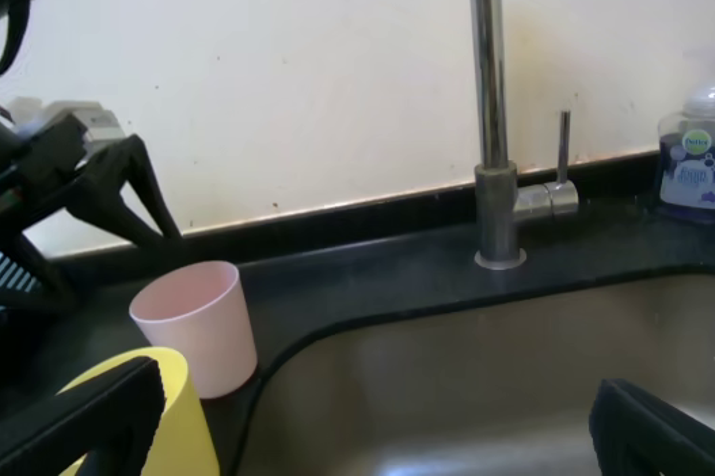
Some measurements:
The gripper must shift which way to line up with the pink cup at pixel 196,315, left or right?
left
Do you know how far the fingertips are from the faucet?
31.9 cm
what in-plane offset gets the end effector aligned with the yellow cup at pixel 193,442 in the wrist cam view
9.6 cm to the left, then 12.8 cm down
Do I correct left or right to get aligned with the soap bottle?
right
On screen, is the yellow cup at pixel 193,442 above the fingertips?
no
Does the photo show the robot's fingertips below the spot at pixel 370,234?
yes
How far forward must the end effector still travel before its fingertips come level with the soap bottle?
32.1 cm
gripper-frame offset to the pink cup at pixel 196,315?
12.0 cm to the left, then 10.8 cm down, then 15.4 cm forward
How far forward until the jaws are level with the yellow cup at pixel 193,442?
7.5 cm
